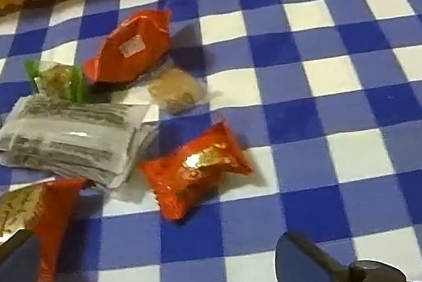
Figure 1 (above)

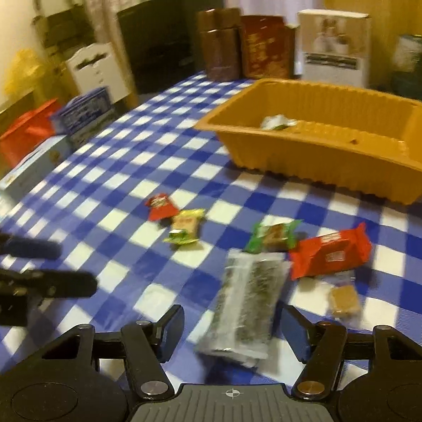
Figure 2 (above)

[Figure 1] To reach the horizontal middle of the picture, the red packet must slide right.
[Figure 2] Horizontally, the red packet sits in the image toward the right.
